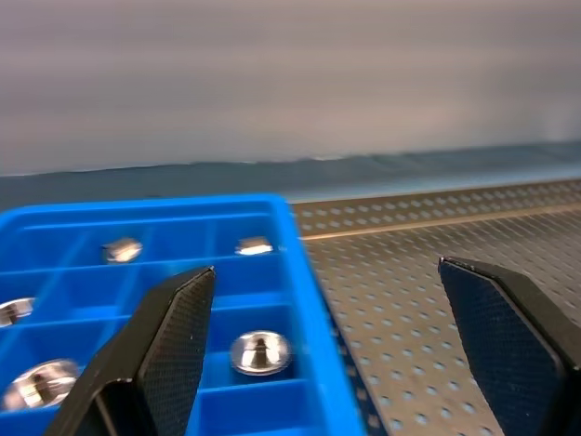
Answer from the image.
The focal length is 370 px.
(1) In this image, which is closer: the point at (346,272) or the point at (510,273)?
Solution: point at (510,273)
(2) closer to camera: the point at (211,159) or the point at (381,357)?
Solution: point at (381,357)
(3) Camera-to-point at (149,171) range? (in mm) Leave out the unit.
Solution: 539
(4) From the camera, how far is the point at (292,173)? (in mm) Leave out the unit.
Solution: 549
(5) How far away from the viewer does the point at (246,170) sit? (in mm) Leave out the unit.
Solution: 549
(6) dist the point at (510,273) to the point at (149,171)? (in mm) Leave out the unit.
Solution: 529
